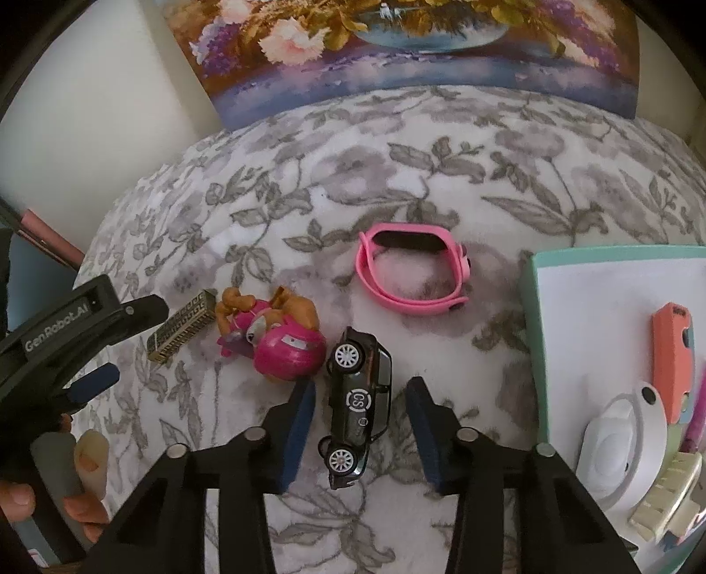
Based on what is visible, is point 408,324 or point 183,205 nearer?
point 408,324

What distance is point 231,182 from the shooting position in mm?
244

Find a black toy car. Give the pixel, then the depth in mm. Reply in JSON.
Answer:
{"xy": [358, 398], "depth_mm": 107}

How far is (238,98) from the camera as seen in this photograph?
26.0 centimetres

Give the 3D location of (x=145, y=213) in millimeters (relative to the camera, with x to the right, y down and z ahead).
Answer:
(-337, -156, 312)

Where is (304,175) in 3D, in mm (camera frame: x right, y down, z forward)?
(-46, -116, 209)

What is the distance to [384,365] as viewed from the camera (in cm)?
11.7

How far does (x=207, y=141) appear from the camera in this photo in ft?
1.09

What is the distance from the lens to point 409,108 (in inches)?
8.32

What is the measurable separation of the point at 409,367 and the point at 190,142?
0.57 metres

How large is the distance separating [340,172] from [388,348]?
0.476ft

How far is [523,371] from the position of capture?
0.377ft

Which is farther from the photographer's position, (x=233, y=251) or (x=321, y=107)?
(x=321, y=107)

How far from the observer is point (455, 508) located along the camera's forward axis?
0.10 m

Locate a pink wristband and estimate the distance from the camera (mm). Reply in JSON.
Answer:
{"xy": [413, 276], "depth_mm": 149}

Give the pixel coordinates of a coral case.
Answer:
(673, 353)

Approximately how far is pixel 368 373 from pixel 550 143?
0.781ft

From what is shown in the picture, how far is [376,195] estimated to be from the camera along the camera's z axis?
0.18m

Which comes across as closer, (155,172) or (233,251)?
(233,251)

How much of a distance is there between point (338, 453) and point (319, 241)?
0.13 m
